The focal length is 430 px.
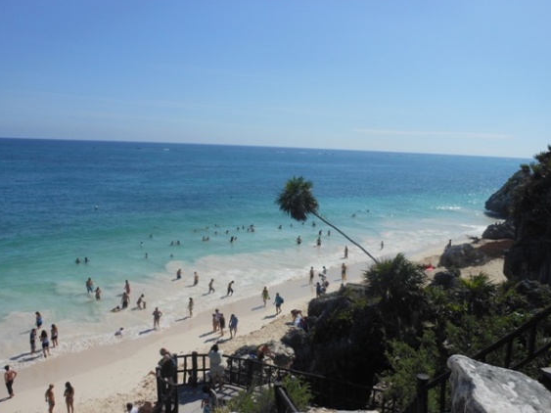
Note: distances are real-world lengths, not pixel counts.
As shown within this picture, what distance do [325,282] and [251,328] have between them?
303 inches

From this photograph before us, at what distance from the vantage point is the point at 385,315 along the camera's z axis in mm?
14860

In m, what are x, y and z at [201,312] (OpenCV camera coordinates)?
(-4.85, 6.94, 28.16)

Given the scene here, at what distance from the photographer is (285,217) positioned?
203ft

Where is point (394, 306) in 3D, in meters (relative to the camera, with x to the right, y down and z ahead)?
(4.18, 3.52, 15.14)

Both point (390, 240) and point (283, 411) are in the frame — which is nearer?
point (283, 411)

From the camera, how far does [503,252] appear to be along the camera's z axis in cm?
3677

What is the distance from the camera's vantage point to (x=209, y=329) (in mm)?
25475

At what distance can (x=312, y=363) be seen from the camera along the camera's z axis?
14.7 m

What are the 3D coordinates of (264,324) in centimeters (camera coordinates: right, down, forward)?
(-66, 721, 2637)

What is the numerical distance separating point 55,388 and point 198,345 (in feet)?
22.9

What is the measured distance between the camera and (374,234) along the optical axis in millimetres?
53828

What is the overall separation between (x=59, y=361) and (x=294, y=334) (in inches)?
463

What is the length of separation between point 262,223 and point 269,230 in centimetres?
433

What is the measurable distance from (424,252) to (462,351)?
3598 centimetres

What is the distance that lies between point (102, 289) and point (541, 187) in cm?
2840

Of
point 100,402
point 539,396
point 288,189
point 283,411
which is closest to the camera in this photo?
point 539,396

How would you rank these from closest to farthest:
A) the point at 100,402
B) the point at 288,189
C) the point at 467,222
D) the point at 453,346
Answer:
the point at 453,346 < the point at 100,402 < the point at 288,189 < the point at 467,222

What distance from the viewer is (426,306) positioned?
15169 mm

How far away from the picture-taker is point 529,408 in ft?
12.2

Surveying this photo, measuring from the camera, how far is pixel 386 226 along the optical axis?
59338mm

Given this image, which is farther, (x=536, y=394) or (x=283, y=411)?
(x=283, y=411)

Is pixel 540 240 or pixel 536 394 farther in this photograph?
pixel 540 240
